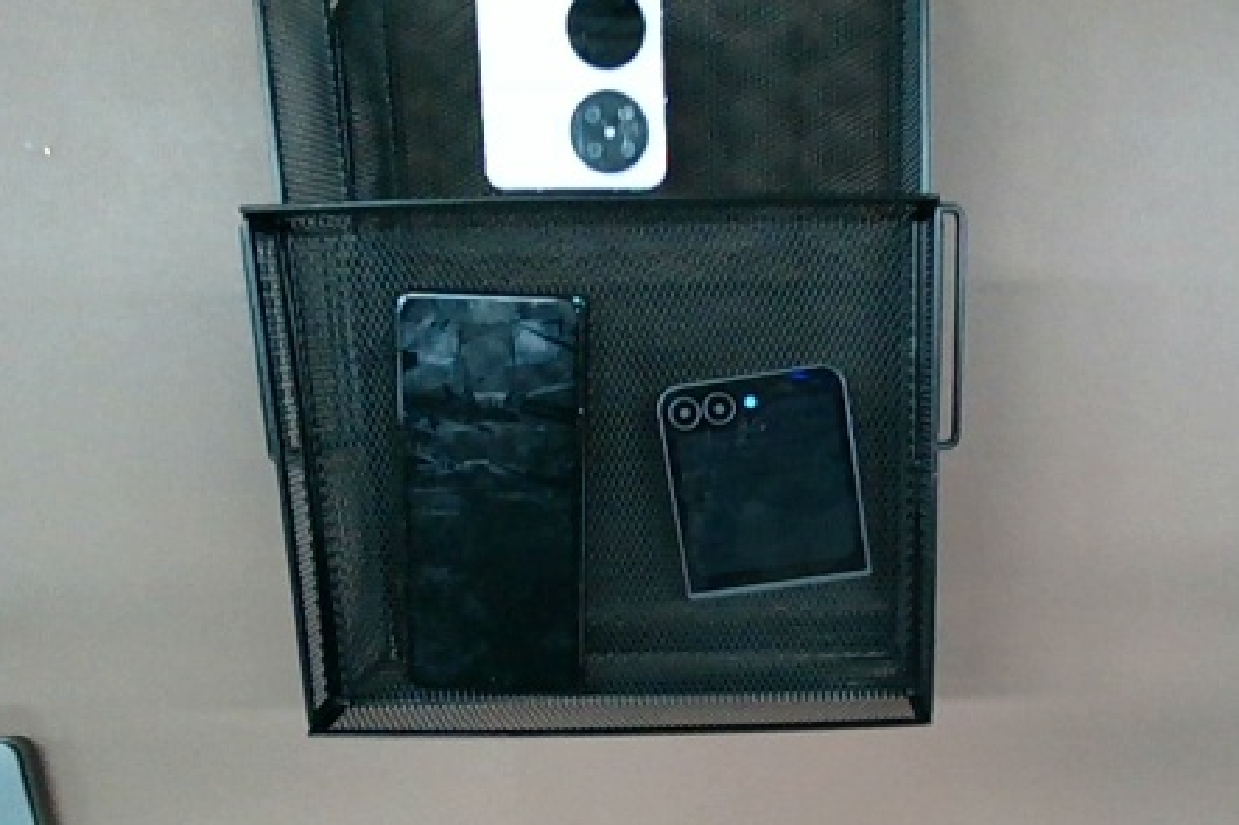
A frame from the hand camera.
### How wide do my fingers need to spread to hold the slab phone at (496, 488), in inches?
2.7

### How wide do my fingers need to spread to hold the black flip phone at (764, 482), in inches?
2.9

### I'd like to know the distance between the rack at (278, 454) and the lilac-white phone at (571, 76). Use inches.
7.5

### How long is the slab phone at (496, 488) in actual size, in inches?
6.0

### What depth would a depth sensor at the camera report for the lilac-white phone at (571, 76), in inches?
17.1

